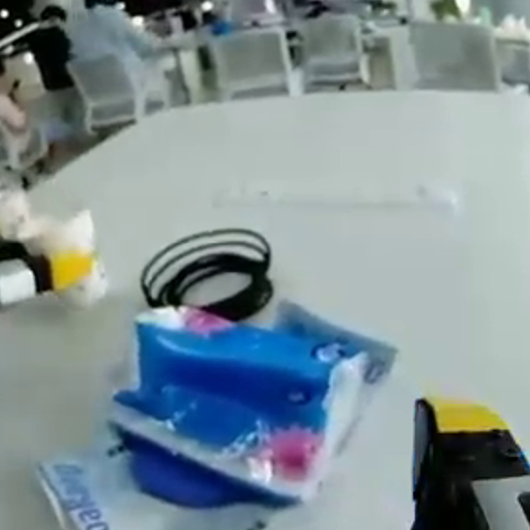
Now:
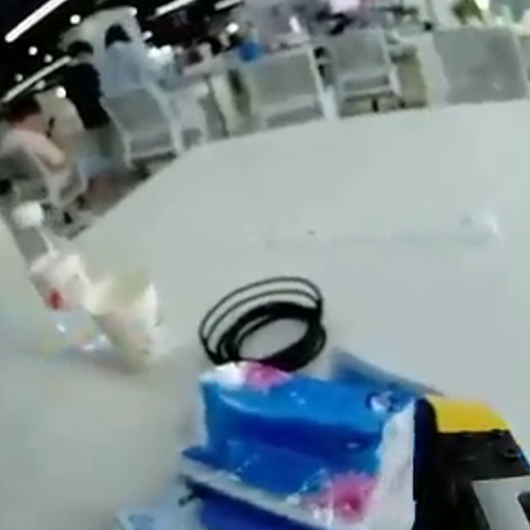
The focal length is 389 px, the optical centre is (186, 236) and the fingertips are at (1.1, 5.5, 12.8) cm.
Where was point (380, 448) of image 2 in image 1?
[326, 400]
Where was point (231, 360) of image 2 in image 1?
[170, 305]
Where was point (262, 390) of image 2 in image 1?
[202, 335]
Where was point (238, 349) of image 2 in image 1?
[180, 298]
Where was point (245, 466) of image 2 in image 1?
[181, 415]
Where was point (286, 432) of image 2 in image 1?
[224, 377]
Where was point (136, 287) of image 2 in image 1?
[71, 212]
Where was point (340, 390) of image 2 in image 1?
[286, 340]
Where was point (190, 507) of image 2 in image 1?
[121, 458]
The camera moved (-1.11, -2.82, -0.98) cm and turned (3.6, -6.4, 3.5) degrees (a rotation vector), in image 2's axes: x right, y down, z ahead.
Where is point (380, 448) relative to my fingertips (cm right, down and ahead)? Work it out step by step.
Match in image 1: (326, 400)
Lens distortion: too large to triangulate
Depth ≈ 16.3 cm
Right of the camera ≈ 10.1 cm
Down from the camera ≈ 11.2 cm
From the fingertips = (right, down, depth) - fingertips = (10.1, 11.2, 16.3) - (1.1, 5.5, 12.8) = (9.0, 5.7, 3.5) cm
Between the fingers? no
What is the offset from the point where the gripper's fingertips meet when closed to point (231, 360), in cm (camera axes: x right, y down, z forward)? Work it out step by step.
Match in image 1: (170, 305)
Lens distortion: too large to triangulate
Depth ≈ 31.3 cm
Right of the camera ≈ 3.7 cm
Down from the camera ≈ 10.5 cm
From the fingertips = (right, down, depth) - fingertips = (3.7, 10.5, 31.3) - (1.1, 5.5, 12.8) = (2.6, 5.0, 18.5) cm
Between the fingers? no
